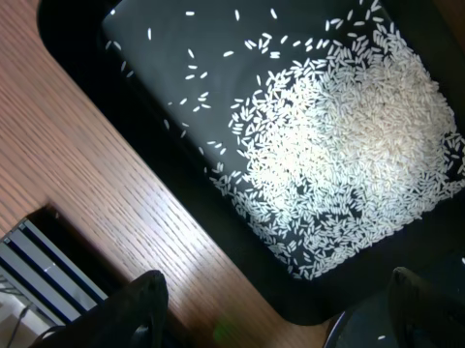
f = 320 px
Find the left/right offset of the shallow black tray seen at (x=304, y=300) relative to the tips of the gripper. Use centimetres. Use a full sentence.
Measured left/right from the fingertips, the shallow black tray sits 2 cm to the right.

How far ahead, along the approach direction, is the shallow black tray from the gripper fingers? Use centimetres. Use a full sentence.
The axial distance from the jaws to the shallow black tray is 11 cm.

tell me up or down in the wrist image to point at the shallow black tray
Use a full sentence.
To point straight at the shallow black tray, the robot's hand shifts in its camera picture down.

